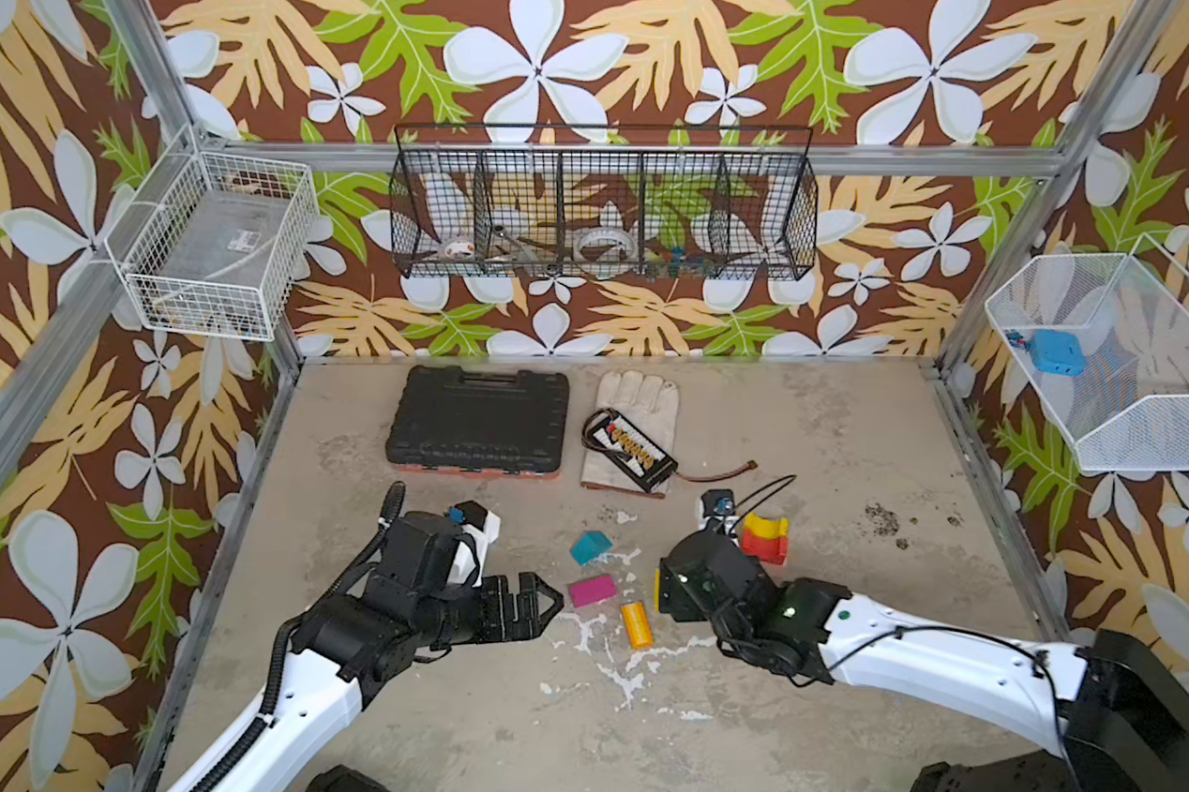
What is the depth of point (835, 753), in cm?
82.6
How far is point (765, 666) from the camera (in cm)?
61.4
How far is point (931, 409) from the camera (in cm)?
117.0
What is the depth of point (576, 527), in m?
1.018
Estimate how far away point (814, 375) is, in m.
1.219
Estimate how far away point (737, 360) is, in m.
1.282
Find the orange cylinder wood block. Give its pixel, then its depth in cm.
(640, 632), 90.2 cm
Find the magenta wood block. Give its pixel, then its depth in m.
(585, 592), 0.958 m
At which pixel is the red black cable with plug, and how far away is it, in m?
(752, 464), 1.083 m
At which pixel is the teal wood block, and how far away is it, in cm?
(585, 549), 97.7 cm
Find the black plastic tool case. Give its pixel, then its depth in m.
(444, 419), 1.094 m
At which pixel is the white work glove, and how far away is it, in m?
(649, 403), 1.151 m
